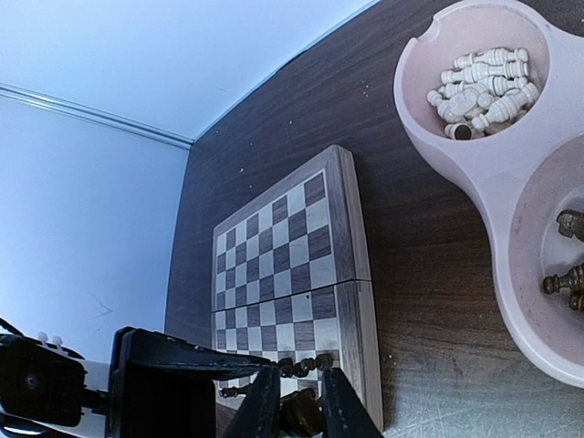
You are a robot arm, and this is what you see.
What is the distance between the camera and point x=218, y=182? ~24.0 in
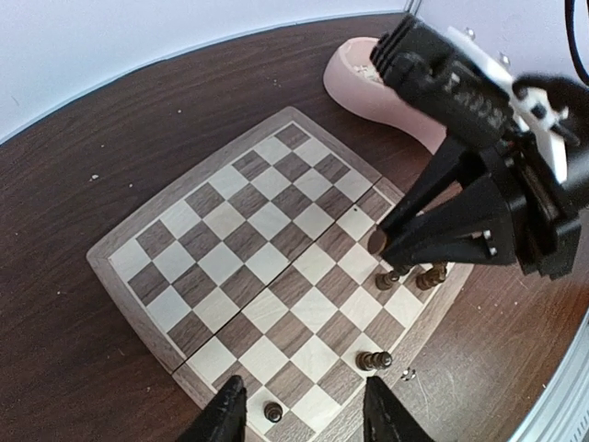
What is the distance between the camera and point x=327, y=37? ~19.3 in
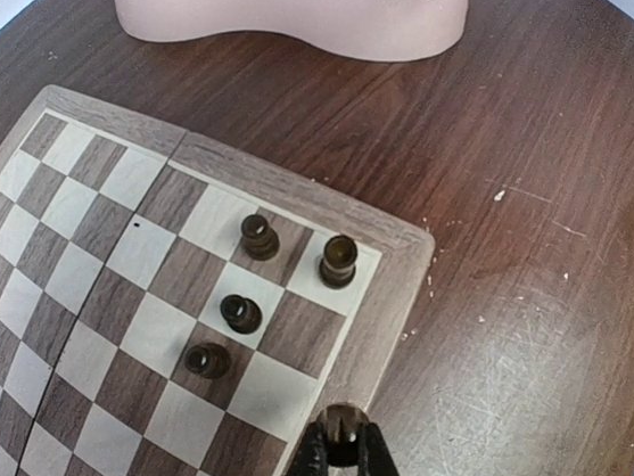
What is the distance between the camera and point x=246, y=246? ~6.5 in
